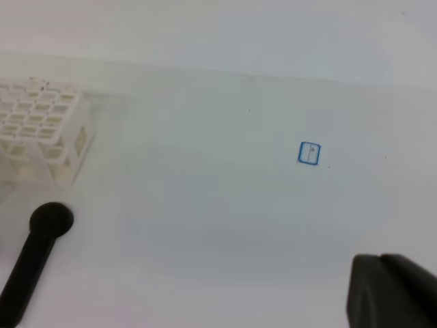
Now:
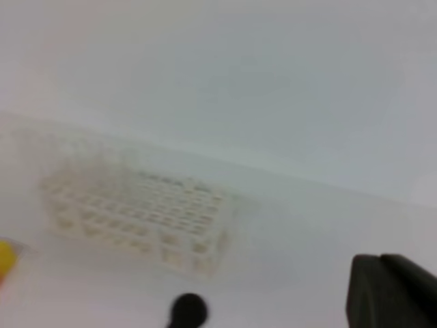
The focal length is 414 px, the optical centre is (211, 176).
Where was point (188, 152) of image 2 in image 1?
[34, 52]
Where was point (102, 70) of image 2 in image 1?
out of view
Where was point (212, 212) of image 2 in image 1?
[62, 112]
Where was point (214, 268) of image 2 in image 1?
[77, 173]
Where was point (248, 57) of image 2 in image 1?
out of view
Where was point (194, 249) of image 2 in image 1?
[47, 156]
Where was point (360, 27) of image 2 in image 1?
out of view
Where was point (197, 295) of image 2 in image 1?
[60, 203]
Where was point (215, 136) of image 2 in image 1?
[61, 29]
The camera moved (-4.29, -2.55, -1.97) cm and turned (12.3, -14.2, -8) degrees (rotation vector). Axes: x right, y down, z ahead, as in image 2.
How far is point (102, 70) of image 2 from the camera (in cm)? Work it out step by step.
Match in image 1: out of view, so can't triangulate
Depth by eye ≈ 70.8 cm
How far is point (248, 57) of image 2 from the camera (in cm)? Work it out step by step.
Match in image 1: out of view, so can't triangulate
Depth by eye ≈ 60.4 cm
